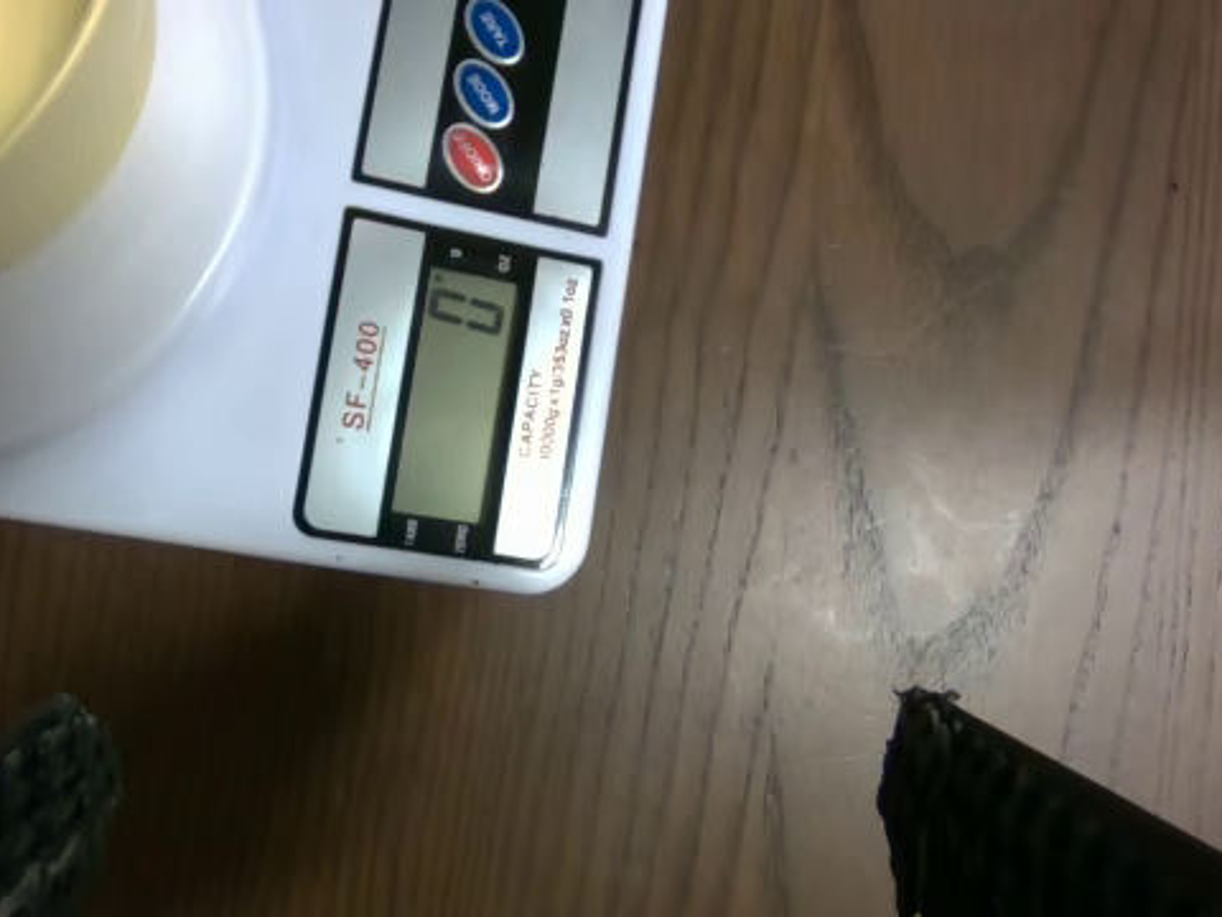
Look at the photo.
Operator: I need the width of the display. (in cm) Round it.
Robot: About 2 centimeters.
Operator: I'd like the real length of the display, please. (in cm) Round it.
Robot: I'd say 5 centimeters.
